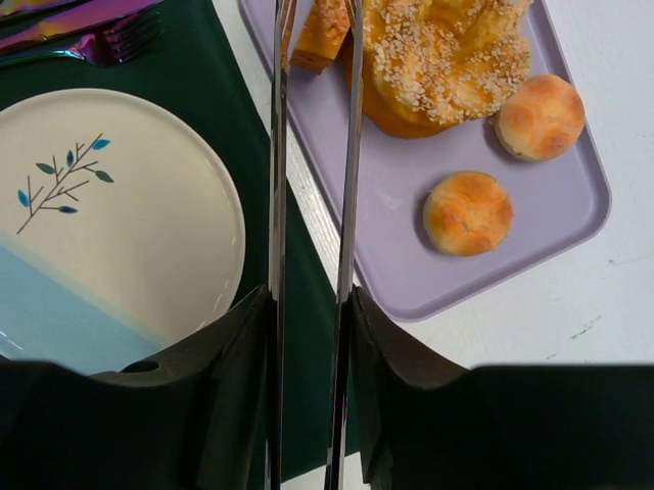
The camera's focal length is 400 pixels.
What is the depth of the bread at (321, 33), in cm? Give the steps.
Actual span ~ 2.4 cm
Edges: (303, 26), (342, 42)
Span in the image = sqrt((342 - 303)**2 + (42 - 26)**2) = 42 px
Distance from the camera = focal length * actual span / span in the image = 400 * 2.4 / 42 = 22.9 cm
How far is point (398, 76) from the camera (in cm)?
23.5
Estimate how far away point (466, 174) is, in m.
0.30
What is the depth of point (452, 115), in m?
0.25
